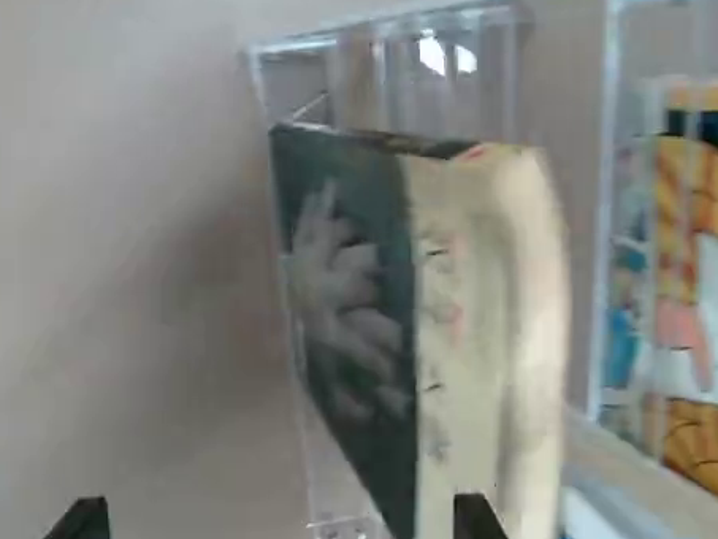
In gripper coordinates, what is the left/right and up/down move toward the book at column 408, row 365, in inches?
Aligning the claw with the book at column 408, row 365 in the gripper's frame takes 1.5 in to the right and 0.8 in up.
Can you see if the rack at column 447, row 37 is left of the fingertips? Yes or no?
No
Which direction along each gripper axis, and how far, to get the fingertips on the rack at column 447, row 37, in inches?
The fingertips will meet the rack at column 447, row 37 after a gripper-frame move of 3.0 in to the right, 6.6 in up and 7.6 in forward.
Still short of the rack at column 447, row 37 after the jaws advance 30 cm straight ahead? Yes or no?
No
